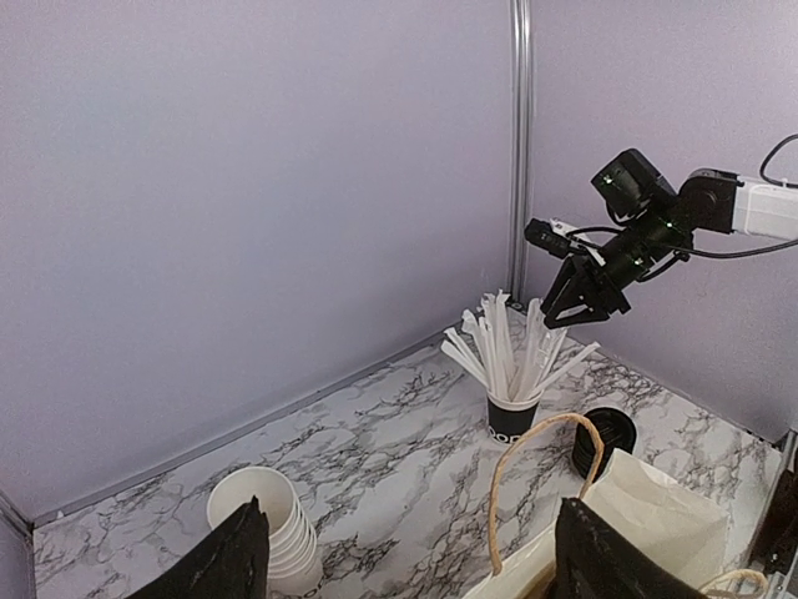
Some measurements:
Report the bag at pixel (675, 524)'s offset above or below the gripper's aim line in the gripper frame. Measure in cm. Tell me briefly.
Offset is 17.2 centimeters down.
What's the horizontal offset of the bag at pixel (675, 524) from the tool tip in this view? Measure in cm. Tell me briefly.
For the bag at pixel (675, 524): 20.8 centimeters to the right.
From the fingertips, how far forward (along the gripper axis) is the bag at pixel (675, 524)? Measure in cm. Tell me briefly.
9.8 centimeters from the fingertips.
